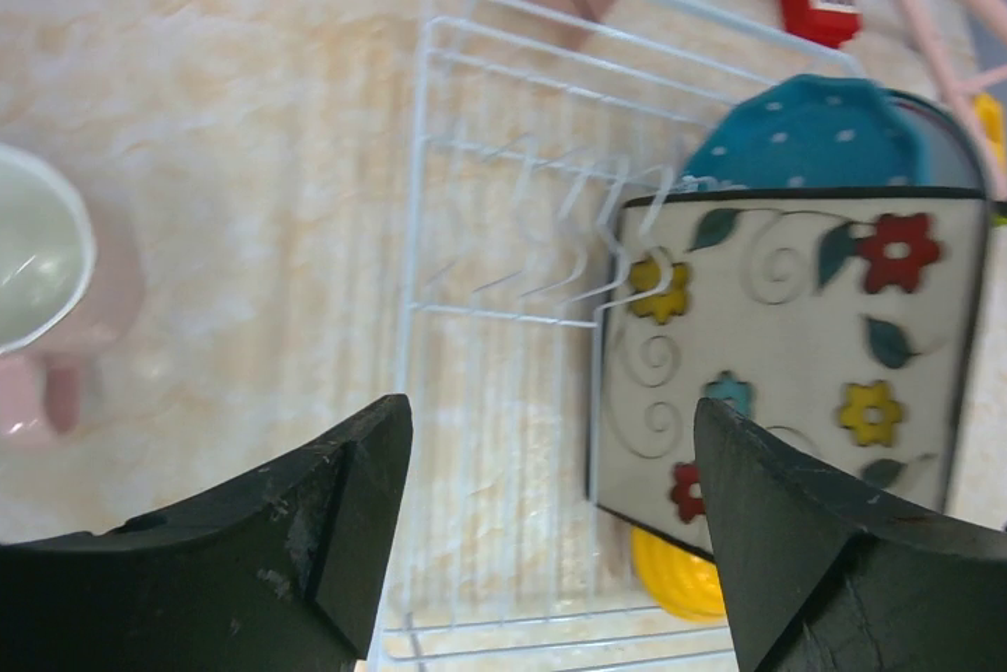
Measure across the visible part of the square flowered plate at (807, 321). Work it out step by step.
True span ≈ 21.3 cm
Edges: (603, 371), (965, 371)
Apparent span = 965 - 603 = 362 px
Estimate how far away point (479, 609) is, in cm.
38.6
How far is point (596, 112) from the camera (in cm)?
46.8
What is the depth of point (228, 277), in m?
0.355
